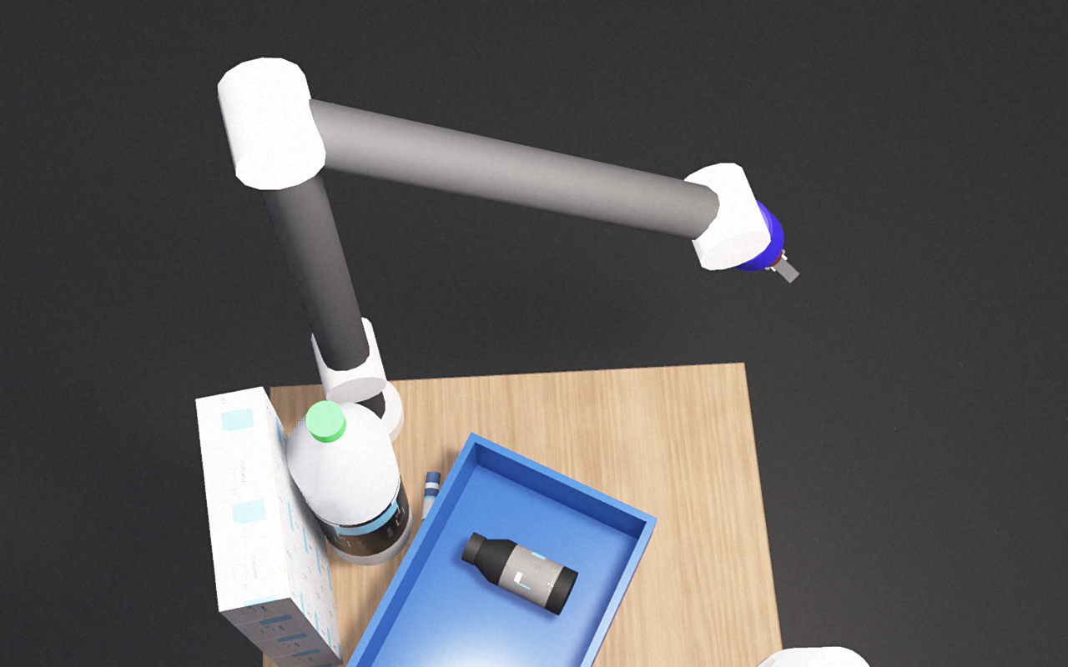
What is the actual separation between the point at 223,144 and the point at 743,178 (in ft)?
4.656

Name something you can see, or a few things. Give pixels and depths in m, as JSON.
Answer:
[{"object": "box", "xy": [264, 534], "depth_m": 0.980}, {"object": "bottle", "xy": [521, 571], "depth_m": 1.232}]

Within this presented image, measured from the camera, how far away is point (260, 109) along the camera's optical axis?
80.2 centimetres

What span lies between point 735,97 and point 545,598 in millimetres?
1280

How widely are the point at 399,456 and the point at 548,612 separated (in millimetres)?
223

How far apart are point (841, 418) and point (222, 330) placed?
1001mm

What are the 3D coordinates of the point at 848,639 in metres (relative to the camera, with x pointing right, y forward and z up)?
(0.463, 1.886, -0.449)

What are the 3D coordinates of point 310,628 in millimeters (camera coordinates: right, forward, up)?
(-186, 1071, -246)

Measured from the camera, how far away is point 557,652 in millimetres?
1247

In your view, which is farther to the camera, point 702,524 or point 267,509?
point 702,524

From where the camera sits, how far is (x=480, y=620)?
1.258 meters

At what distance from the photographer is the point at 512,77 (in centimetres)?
227.8

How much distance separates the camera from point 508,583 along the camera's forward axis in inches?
48.70

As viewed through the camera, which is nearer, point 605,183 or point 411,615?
point 605,183

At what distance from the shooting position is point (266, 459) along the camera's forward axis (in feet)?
3.293

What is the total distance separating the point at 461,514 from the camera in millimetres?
1301

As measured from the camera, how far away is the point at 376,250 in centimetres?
213.9

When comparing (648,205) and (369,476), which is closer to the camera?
(648,205)
